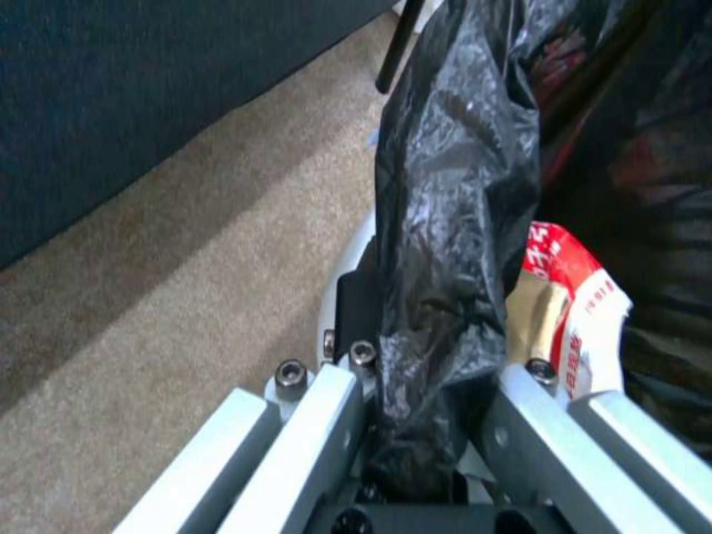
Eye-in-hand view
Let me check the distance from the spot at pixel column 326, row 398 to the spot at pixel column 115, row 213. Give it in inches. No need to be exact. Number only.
17
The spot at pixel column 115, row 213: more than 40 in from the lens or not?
no
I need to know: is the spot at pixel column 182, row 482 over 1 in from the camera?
yes
